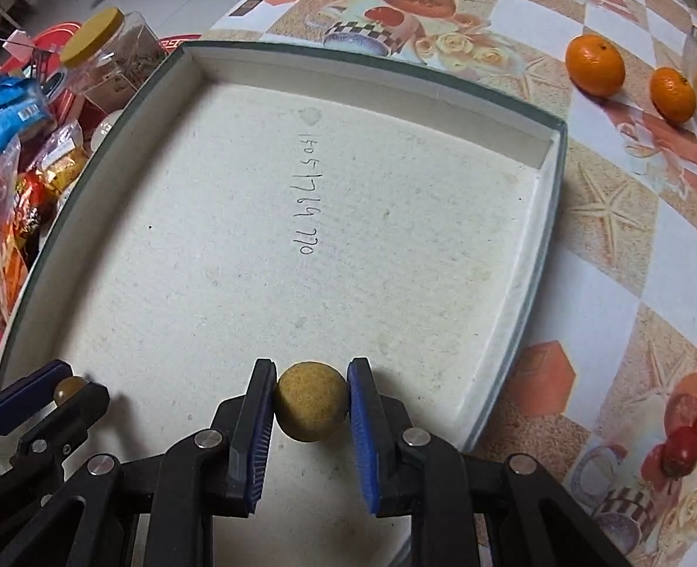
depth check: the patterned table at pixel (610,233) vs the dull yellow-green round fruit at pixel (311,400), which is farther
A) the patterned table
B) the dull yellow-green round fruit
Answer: A
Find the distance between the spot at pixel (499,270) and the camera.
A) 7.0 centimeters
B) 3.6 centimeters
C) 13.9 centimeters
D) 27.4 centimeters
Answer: C
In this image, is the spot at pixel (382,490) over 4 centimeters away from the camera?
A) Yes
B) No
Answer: A
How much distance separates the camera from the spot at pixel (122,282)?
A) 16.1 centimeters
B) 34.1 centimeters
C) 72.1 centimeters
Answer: A
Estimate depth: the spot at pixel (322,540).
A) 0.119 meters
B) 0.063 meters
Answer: A
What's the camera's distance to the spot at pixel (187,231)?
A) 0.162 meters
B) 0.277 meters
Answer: A
